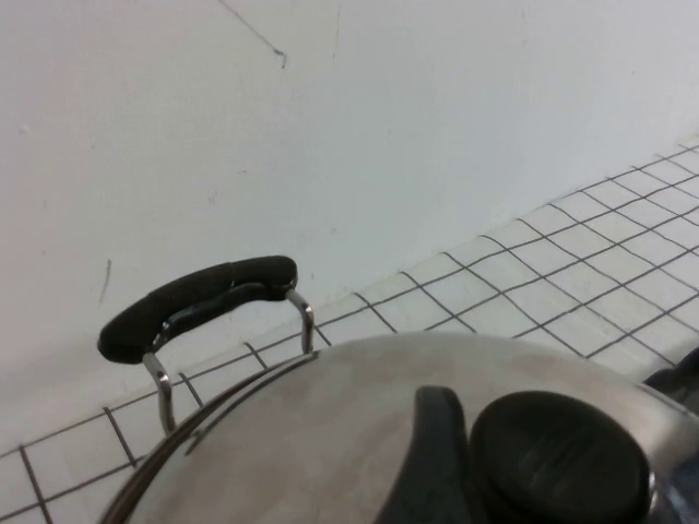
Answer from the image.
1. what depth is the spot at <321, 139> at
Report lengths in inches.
16.7
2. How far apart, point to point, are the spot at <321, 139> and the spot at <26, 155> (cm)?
18.2
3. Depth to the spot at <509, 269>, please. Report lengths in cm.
57.7
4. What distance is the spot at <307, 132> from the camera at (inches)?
16.2
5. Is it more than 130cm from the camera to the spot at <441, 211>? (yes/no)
No.
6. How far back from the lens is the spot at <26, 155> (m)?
0.299
